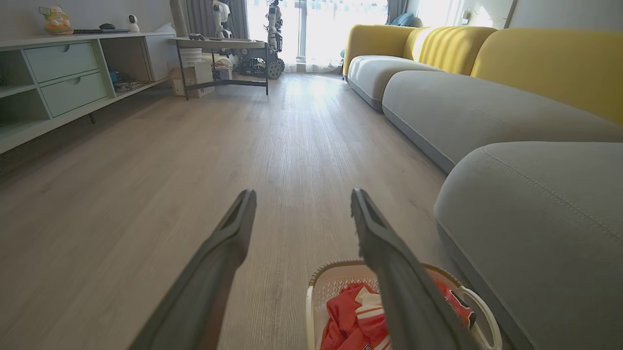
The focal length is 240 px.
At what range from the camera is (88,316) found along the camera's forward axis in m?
0.510

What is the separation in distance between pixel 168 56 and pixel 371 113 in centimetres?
178.6

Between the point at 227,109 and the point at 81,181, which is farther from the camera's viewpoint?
the point at 227,109

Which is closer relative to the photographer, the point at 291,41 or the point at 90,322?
the point at 90,322

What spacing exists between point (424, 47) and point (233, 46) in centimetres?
178.4

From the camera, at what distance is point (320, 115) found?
1.866 m

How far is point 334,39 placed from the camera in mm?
3696

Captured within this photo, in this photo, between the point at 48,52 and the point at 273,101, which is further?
the point at 273,101

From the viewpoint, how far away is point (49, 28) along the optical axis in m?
1.235

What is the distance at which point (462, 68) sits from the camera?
5.756 feet

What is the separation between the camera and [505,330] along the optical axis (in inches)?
18.38

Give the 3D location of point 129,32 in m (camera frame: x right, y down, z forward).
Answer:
(-1.324, -1.004, 1.697)

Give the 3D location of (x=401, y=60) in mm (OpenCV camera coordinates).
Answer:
(801, -943, 2063)

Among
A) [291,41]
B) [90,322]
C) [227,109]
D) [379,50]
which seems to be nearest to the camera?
[90,322]

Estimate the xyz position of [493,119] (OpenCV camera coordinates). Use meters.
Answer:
(0.661, -0.176, 0.835)

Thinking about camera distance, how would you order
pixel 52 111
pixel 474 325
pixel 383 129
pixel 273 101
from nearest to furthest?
pixel 474 325 < pixel 52 111 < pixel 383 129 < pixel 273 101

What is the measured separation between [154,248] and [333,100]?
200.1cm

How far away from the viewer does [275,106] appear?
204.1cm

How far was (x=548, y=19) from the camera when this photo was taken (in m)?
1.404

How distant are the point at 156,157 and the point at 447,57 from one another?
7.218 ft

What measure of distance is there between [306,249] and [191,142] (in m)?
0.995

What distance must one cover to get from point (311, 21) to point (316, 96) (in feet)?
6.084

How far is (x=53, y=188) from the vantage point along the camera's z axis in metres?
0.919
